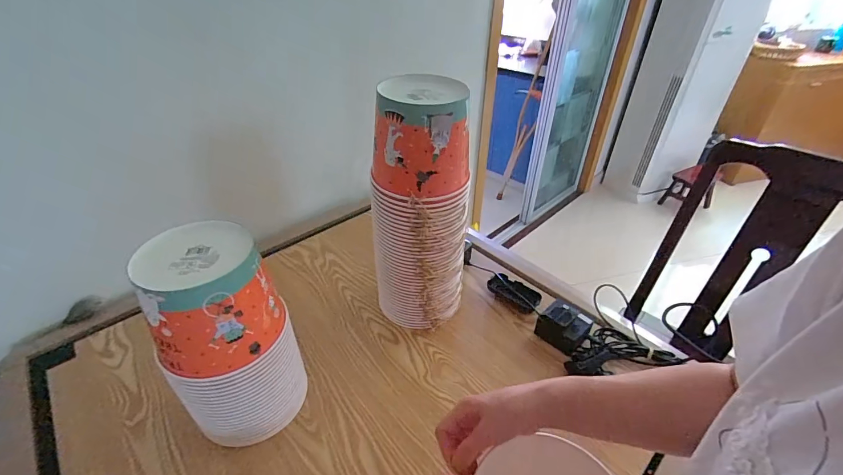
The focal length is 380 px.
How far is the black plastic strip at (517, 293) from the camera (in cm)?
78.1
